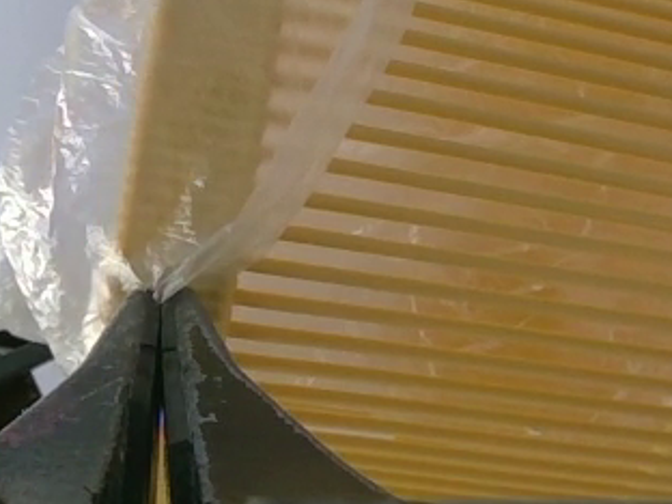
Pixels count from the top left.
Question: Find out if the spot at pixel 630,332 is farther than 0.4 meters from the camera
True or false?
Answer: False

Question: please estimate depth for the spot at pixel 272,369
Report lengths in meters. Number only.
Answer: 0.159

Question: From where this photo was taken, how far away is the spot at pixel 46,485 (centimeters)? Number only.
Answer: 7.3

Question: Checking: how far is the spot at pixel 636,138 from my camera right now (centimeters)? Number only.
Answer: 17.6

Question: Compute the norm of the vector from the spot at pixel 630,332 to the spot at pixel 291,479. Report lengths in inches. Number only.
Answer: 4.3

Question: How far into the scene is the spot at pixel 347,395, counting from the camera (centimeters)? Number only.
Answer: 16.5

